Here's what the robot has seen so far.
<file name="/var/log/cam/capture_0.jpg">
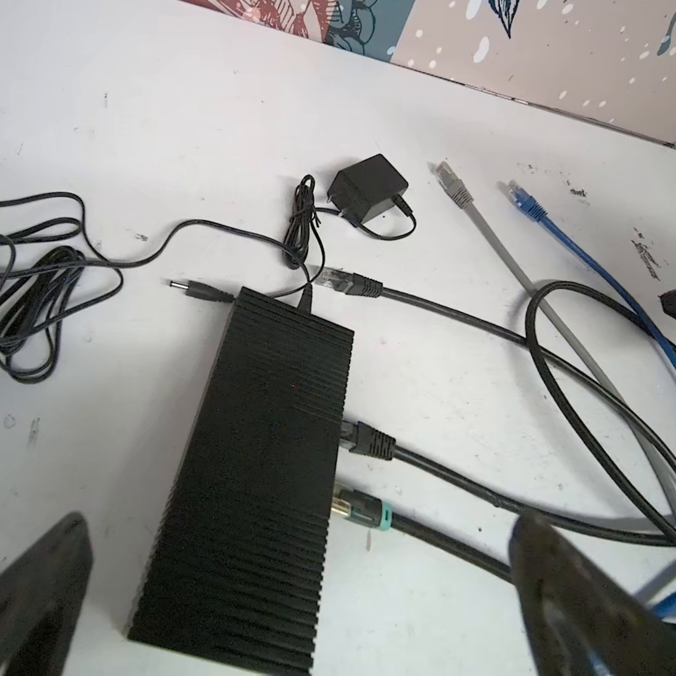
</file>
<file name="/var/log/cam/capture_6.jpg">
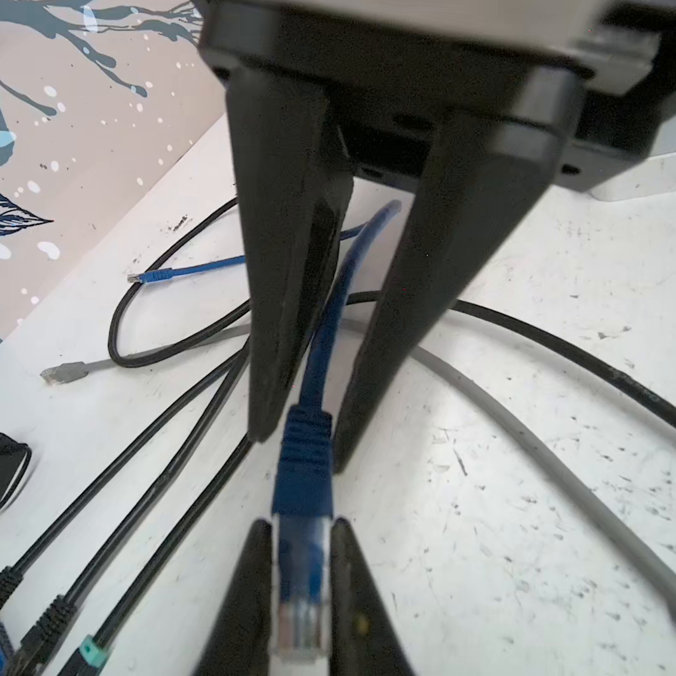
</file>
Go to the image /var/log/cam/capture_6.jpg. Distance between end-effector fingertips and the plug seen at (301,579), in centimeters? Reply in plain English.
roughly 1.3 centimetres
